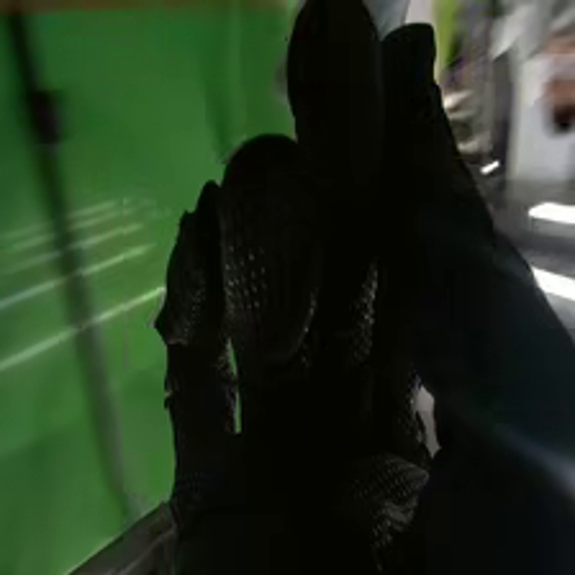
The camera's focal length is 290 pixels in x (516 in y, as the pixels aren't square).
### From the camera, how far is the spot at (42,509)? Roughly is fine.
about 107 centimeters

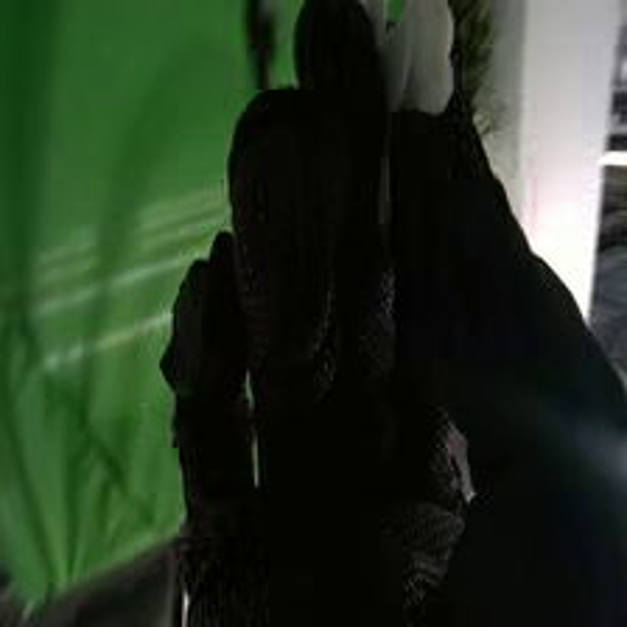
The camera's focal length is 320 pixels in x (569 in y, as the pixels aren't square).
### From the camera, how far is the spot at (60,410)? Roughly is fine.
about 109 centimeters

